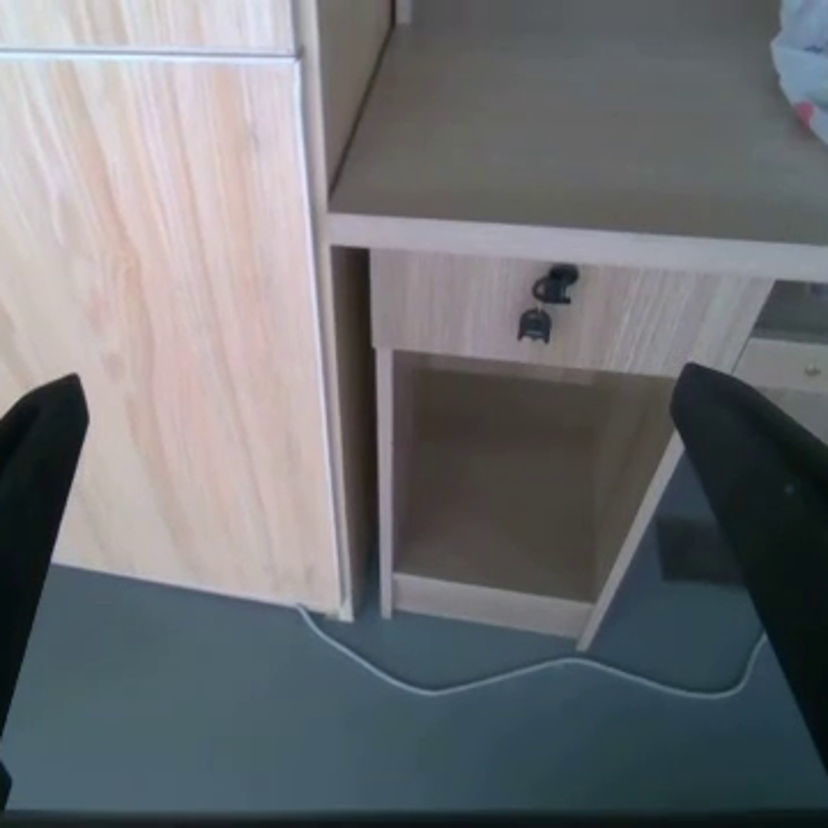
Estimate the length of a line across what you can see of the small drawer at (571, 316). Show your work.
Actual size: about 27.5 cm
Edges: (374, 301), (748, 330)
Size in the image = sqrt((748 - 374)^2 + (330 - 301)^2) = 375 px
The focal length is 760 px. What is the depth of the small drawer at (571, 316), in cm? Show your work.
Depth = focal length * actual size / size in the image = 760 * 27.5 / 375 = 55.7 cm
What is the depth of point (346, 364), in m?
0.687
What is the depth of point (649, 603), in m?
1.063
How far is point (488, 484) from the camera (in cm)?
104.8
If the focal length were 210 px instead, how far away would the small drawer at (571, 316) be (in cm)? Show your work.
Depth = focal length * actual size / size in the image = 210 * 27.5 / 375 = 15.4 cm
